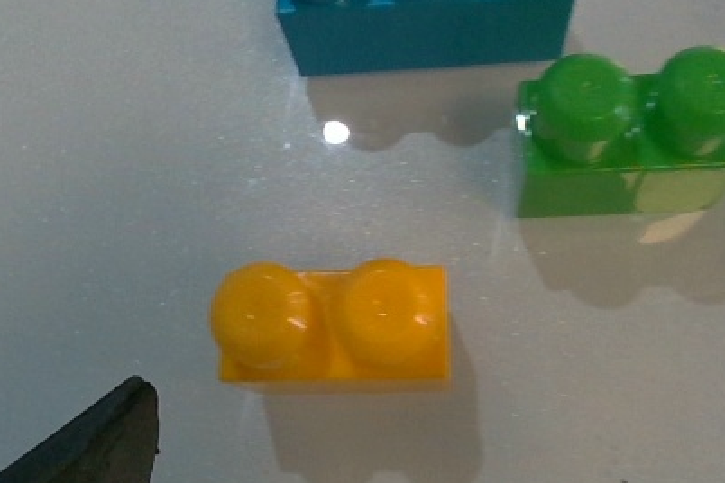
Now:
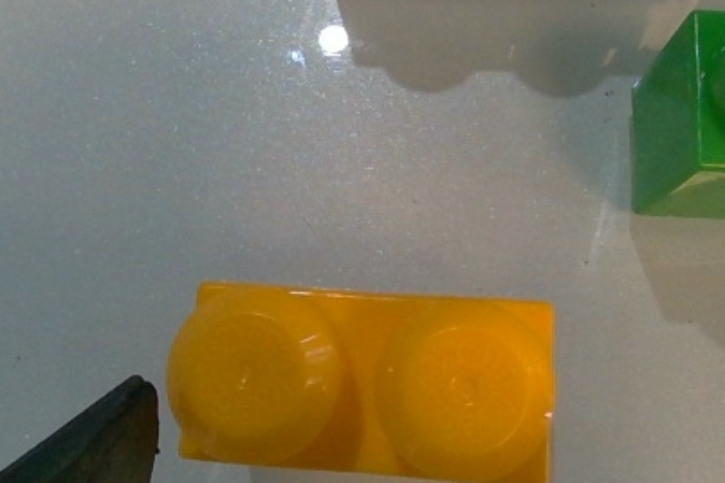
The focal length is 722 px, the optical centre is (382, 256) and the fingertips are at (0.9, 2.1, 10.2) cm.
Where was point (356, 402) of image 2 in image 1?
[325, 332]
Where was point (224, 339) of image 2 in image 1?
[241, 293]
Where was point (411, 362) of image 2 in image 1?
[349, 294]
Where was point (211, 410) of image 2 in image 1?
[235, 331]
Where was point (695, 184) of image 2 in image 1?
[534, 189]
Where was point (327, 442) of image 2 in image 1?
[309, 355]
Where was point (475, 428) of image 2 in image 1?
[386, 327]
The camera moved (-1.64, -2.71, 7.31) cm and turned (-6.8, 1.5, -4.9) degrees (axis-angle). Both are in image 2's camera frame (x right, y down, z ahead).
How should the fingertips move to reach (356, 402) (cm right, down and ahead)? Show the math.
Same point in image 1: (325, 332)
Lens distortion: small
With the camera's turn undone = (325, 332) rotated by (6.8, -1.5, 4.9) degrees = (304, 240)
Shift in y = 240 - 402 = -162 px
Pixels from centre = 240 - 256 = -16 px
Depth = (focal length * move down - pixels from centre * move ahead) / shift = (722 * (-2.71) - (-16) * 7.31) / (-162) = (-1956.62 - (-116.96)) / (-162) = -1839.66 / (-162) = 11.4 cm
Right of the camera = (x - centre x) * depth / focal length = (356 - 382) * 11.4 / 722 = -0.4 cm
Down from the camera = (y - centre y) * depth / focal length = (402 - 256) * 11.4 / 722 = 2.3 cm
From the fingertips = (right, down, depth) - fingertips = (-0.4, 2.3, 11.4) - (0.9, 2.1, 10.2) = (-1.3, 0.2, 1.2) cm
Between the fingers? maybe
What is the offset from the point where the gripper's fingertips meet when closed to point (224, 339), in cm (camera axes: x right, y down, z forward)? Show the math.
Same point in image 1: (241, 293)
Lens distortion: small
With the camera's turn undone = (241, 293) rotated by (6.8, -1.5, 4.9) degrees = (222, 194)
Shift in y = 194 - 339 = -145 px
Pixels from centre = 194 - 256 = -62 px
Depth = (focal length * move down - pixels from centre * move ahead) / shift = (722 * (-2.71) - (-62) * 7.31) / (-145) = (-1956.62 - (-453.22)) / (-145) = -1503.4 / (-145) = 10.4 cm
Right of the camera = (x - centre x) * depth / focal length = (224 - 382) * 10.4 / 722 = -2.3 cm
Down from the camera = (y - centre y) * depth / focal length = (339 - 256) * 10.4 / 722 = 1.2 cm
From the fingertips = (right, down, depth) - fingertips = (-2.3, 1.2, 10.4) - (0.9, 2.1, 10.2) = (-3.2, -0.9, 0.2) cm
Between the fingers? maybe
